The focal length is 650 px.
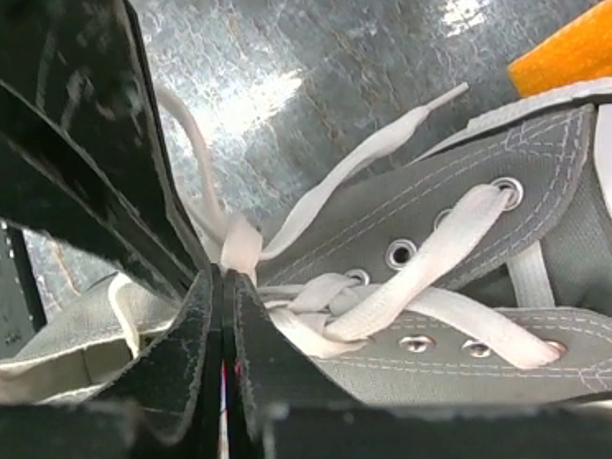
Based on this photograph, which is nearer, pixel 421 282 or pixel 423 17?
pixel 421 282

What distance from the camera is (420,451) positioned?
0.112ft

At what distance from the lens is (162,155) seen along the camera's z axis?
123 millimetres

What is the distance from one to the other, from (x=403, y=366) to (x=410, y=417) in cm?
16.0

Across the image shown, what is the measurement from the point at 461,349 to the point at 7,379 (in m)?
0.14

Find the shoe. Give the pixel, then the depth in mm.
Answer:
(533, 296), 180 mm

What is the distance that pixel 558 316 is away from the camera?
0.17m

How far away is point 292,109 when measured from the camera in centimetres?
24.1

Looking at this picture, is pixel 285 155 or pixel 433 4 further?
pixel 285 155

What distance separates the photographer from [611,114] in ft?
0.57

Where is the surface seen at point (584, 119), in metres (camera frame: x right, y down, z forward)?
(0.071, -0.029, 0.173)

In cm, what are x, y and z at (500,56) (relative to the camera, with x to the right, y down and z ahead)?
(6.3, -5.7, 21.6)

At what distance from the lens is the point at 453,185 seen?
18.1 centimetres

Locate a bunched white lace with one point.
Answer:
(241, 244)

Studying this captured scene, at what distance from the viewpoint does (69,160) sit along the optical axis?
4.45 inches

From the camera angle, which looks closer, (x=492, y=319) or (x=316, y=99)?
(x=492, y=319)

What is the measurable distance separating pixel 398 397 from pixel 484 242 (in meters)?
0.06

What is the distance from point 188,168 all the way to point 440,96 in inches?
3.97

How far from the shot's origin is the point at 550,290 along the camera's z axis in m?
0.18
